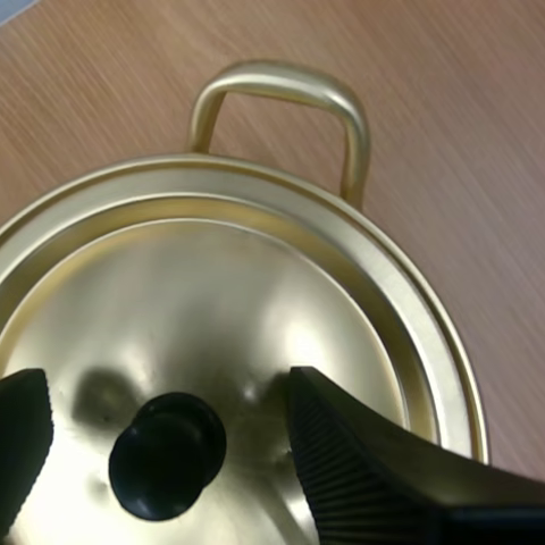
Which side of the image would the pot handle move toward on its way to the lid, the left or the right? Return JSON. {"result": "left"}
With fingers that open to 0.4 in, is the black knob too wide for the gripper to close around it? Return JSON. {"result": true}
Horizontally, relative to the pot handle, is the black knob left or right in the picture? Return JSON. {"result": "left"}
